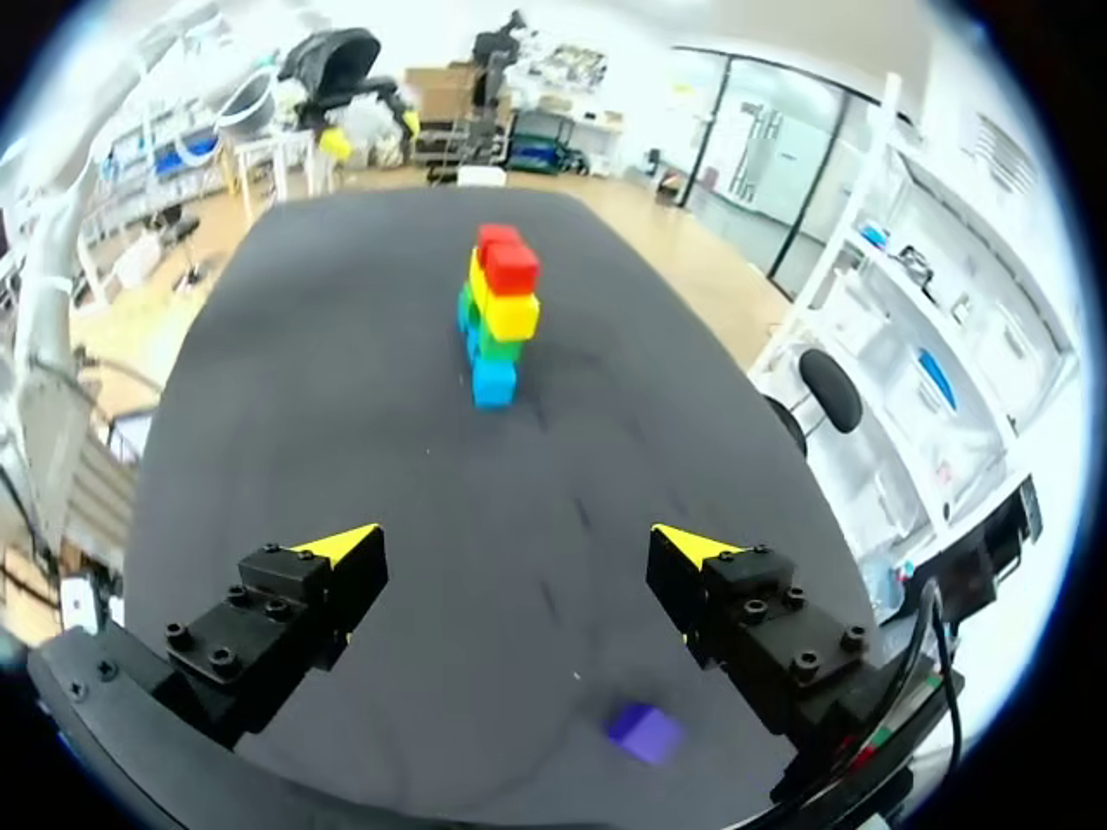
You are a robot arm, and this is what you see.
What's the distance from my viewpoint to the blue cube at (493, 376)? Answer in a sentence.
The camera is 288 mm from the blue cube at (493, 376).
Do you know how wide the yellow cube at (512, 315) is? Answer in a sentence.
I'd say 39 mm.
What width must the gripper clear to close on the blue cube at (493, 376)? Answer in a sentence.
I'd say 34 mm.
